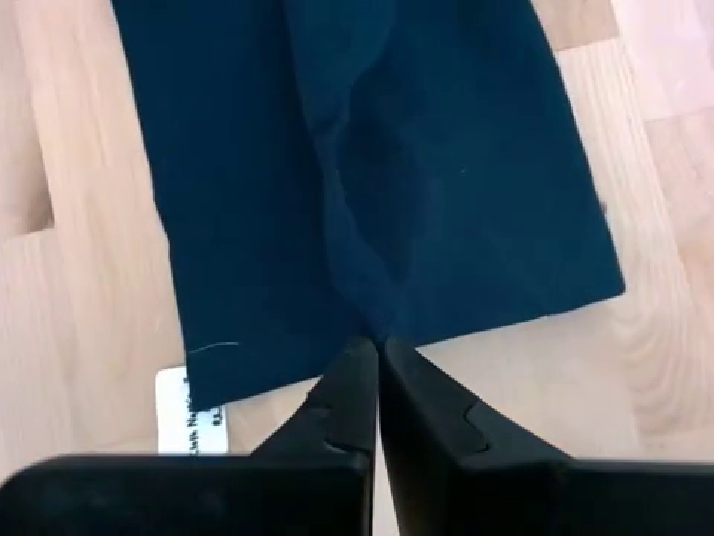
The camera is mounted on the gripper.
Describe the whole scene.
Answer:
A dark blue cloth lies on a pale wooden surface, with a raised fold running down its middle. The black gripper fingers meet at the cloth's lower edge, near the bottom of the view. A small white tag with black writing sticks out from under the cloth's lower left corner.
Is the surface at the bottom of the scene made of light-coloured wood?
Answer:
Yes, the surface is light-coloured wood.
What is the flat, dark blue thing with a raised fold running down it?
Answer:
A piece of cloth
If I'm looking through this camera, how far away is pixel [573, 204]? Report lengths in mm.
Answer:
264
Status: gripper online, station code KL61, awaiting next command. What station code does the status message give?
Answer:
KL61
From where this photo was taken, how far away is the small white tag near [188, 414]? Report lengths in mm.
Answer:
252
